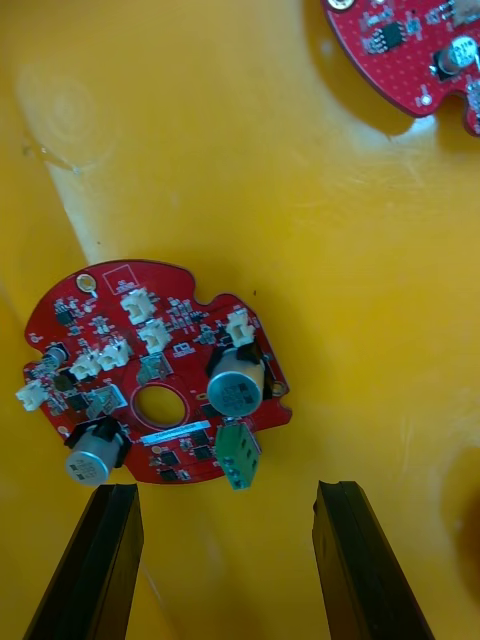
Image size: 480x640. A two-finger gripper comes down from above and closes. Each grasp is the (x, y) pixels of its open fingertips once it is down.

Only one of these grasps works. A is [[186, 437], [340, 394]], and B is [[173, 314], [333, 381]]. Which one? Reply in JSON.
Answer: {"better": "B", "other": "slips"}

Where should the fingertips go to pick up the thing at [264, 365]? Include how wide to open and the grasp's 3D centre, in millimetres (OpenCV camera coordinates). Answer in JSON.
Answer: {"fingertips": [[176, 374], [297, 344]], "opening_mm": 40, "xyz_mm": [1, 15, 122]}

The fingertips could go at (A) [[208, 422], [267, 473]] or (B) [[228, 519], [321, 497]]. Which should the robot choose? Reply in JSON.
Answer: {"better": "A", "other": "misses"}

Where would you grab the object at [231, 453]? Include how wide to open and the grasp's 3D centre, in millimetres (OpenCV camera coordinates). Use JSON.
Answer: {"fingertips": [[199, 460], [283, 434]], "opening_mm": 33, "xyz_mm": [3, 48, 137]}

